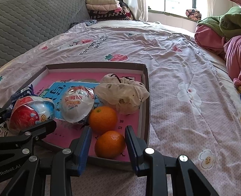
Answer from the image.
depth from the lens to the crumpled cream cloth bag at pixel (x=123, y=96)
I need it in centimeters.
Looks like 14.7 cm.
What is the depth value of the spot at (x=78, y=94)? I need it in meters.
Approximately 0.153 m.
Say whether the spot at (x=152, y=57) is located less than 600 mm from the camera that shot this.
yes
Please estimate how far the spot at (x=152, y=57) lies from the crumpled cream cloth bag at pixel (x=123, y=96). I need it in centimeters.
Approximately 28.6 cm.
